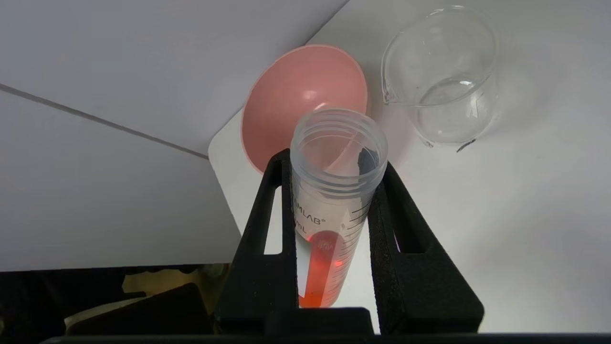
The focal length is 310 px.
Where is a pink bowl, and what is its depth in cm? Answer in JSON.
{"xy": [312, 80], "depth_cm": 35.9}
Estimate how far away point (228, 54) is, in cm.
38.5
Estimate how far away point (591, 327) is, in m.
0.23
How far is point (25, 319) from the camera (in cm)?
77.0
